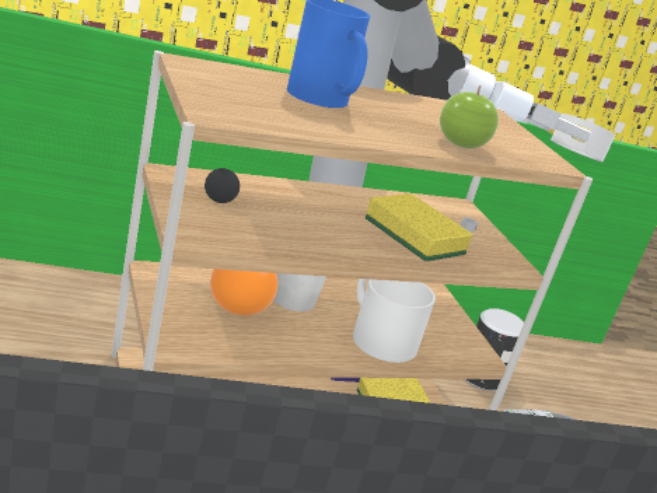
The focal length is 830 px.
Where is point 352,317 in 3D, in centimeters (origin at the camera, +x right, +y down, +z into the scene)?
(3.1, 9.2, 107.6)

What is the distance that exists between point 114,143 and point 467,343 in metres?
0.75

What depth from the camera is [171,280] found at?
1.05 metres

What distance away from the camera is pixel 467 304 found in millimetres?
1733

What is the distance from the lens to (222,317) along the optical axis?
1002 millimetres

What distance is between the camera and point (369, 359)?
3.265 ft

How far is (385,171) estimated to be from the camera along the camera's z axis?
1572 mm

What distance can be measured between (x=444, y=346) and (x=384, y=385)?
0.13m

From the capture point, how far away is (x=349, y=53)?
0.91m

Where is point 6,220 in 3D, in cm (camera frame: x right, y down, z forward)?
(-57.7, -4.6, 153.0)

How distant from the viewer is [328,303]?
3.588 feet

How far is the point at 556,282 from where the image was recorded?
173.4cm

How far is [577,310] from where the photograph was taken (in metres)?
1.77

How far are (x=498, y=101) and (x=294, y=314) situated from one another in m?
0.52

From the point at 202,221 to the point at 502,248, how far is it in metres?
0.38

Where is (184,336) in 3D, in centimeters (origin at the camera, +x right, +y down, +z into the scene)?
(-16.2, 10.2, 94.7)
